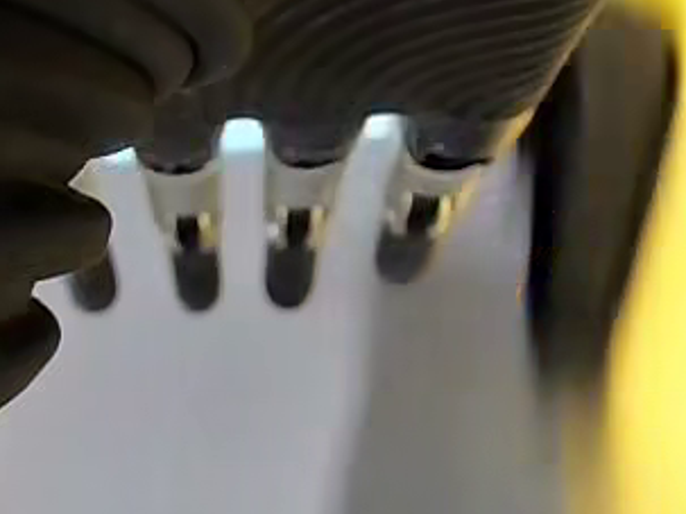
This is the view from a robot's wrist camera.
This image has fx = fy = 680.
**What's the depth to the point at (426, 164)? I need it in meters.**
0.139 m

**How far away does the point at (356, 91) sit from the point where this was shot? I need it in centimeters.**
10.6 cm

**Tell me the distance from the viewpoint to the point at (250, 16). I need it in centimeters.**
7.5 cm

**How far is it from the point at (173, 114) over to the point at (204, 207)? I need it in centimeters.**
5.2 cm

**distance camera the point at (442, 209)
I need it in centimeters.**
16.3 cm

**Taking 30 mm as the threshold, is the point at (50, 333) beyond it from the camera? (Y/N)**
Y

